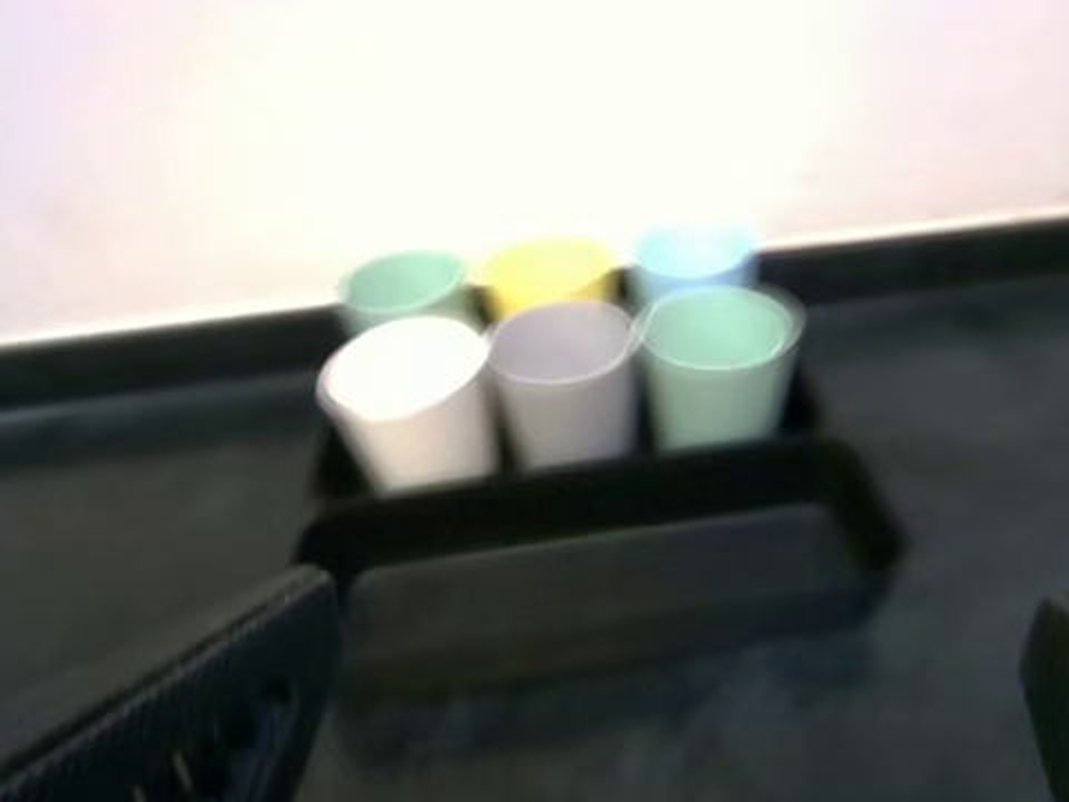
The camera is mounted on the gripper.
> Answer false or true: the teal cup located at (720,333) is to the right of the yellow cup located at (557,268). Return JSON.
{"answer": "true"}
> Counting sideways only, which of the teal cup located at (720,333) or the yellow cup located at (557,268) sits farther from the left side of the frame? Return JSON.
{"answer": "the teal cup"}
